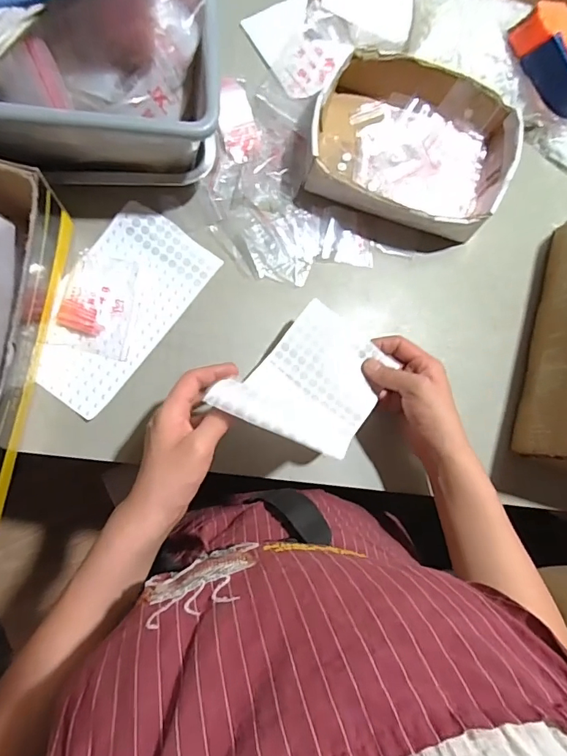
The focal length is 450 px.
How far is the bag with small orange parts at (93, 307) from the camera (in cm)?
49.0
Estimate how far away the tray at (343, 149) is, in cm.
53.9
